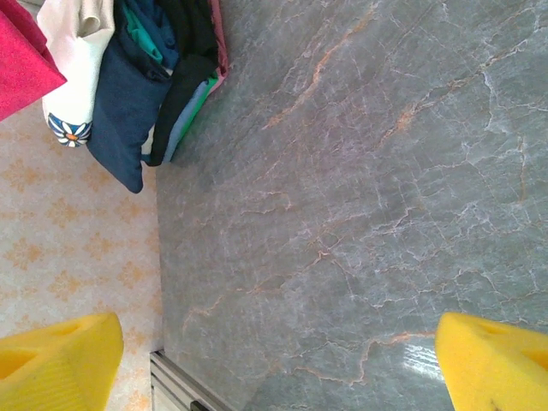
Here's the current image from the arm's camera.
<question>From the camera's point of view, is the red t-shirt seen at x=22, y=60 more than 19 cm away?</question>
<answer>Yes.</answer>
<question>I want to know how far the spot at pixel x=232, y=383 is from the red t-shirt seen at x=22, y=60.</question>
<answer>47.0 cm</answer>
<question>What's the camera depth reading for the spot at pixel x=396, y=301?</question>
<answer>Depth: 28.0 cm.</answer>
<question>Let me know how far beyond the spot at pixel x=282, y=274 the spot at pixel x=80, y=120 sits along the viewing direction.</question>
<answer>Around 8.9 cm, I think.</answer>
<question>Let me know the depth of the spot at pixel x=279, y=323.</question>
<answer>The camera is 39.7 cm from the spot at pixel x=279, y=323.</answer>
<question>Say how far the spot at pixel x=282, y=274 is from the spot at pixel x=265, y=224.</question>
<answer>Approximately 6.4 cm.</answer>
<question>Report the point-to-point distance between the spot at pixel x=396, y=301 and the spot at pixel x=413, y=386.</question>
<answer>I get 6.9 cm.</answer>
